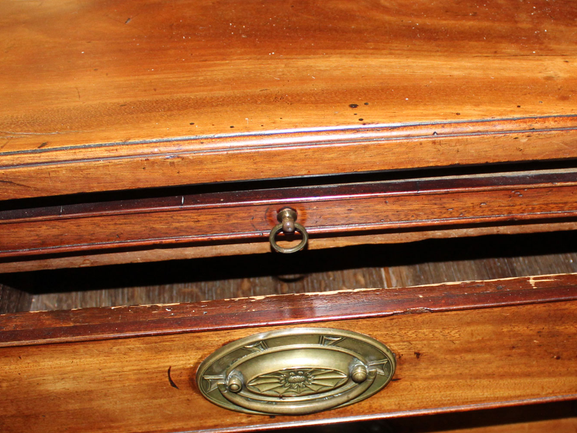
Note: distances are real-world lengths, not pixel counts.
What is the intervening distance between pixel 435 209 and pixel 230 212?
132 mm

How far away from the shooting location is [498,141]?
458 mm

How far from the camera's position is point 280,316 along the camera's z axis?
0.47 meters

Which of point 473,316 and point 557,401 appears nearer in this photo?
point 473,316

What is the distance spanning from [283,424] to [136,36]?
30 cm

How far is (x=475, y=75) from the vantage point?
50cm

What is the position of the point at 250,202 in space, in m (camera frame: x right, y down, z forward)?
(-0.02, -0.01, 0.47)

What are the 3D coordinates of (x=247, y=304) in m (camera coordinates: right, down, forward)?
(-0.03, 0.06, 0.48)

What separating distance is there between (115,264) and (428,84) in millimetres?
298

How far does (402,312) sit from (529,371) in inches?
4.7

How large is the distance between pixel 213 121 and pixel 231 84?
0.04 m

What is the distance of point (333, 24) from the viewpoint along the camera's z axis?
551 mm

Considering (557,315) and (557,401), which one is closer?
(557,315)

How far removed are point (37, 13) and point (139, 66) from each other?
0.12 m

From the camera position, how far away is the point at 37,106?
47cm

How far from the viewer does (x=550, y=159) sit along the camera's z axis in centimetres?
48

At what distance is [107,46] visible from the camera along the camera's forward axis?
1.74ft

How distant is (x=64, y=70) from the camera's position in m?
0.51

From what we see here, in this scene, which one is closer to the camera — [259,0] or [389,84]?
[389,84]

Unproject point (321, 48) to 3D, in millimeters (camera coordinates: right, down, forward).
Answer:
(23, -115, 524)

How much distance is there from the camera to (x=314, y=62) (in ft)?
1.67
